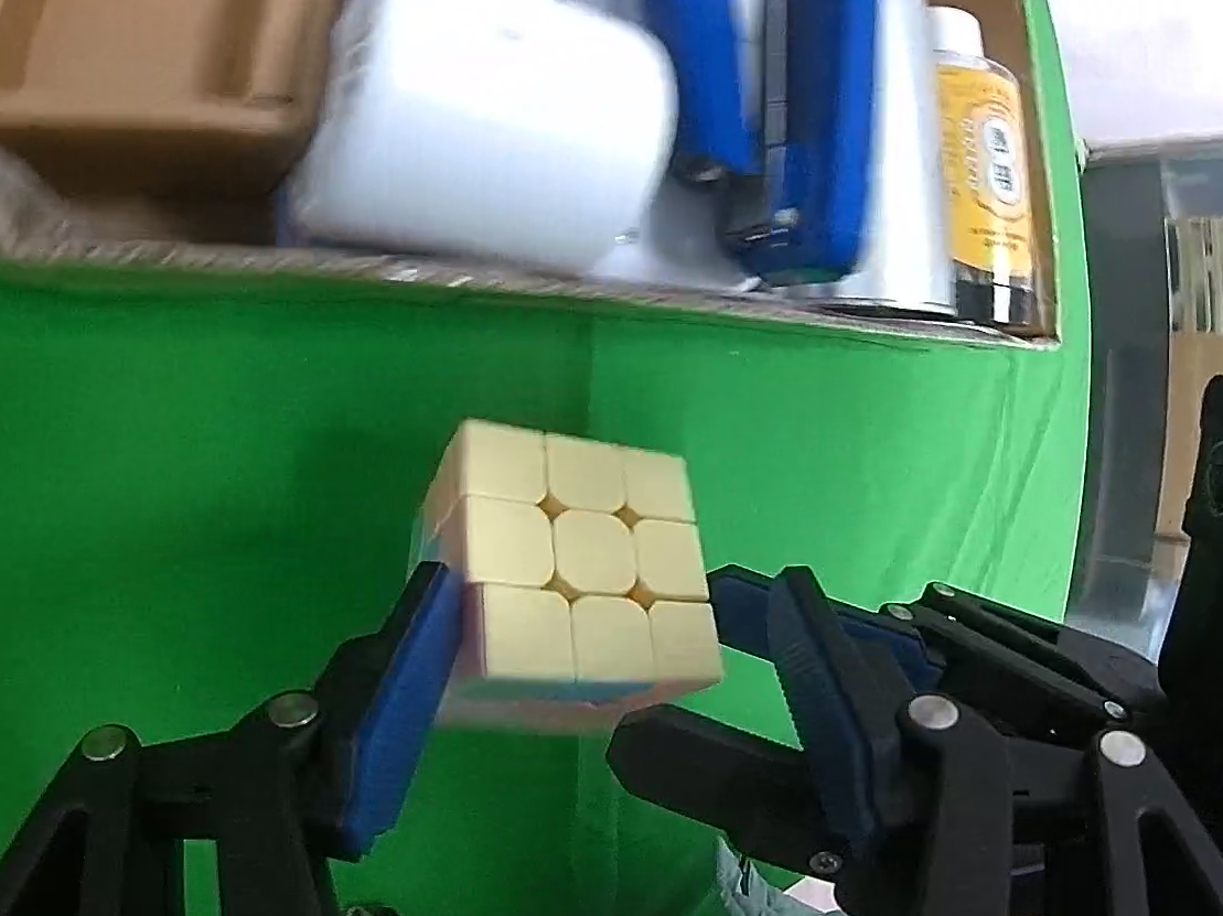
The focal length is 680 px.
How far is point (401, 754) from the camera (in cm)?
8.1
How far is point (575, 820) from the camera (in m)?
0.245
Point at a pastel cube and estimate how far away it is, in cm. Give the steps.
Position in the image: (583, 473)
Opposite edges: (547, 475), (623, 473)
Size in the image = √((623 - 547)² + (475 - 473)²) = 76 px
Actual size ≈ 1.7 cm
Distance = focal length × actual size / size in the image = 680 × 1.7 / 76 = 15.2 cm
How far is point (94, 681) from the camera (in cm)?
14.0
